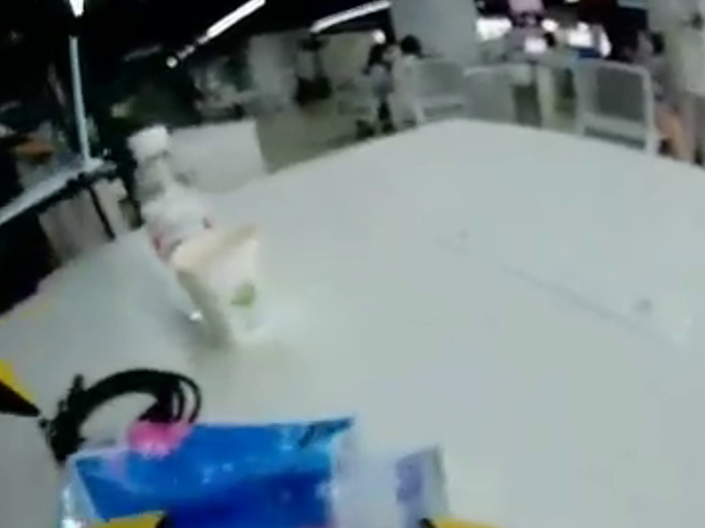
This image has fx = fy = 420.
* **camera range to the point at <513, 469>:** 19 centimeters
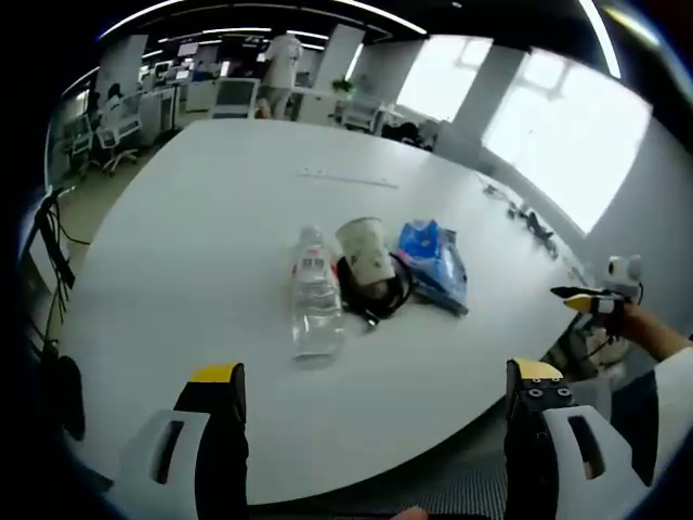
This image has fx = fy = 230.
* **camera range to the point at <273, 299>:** 26 centimeters
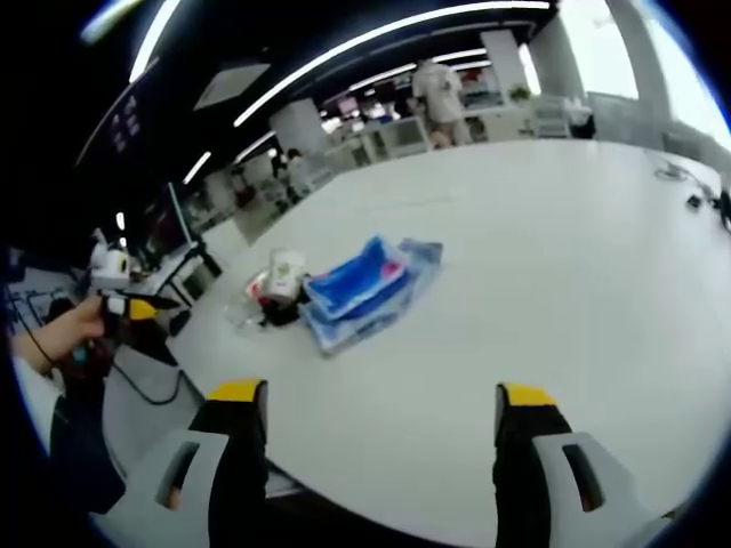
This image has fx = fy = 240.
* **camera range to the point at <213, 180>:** 399 centimeters
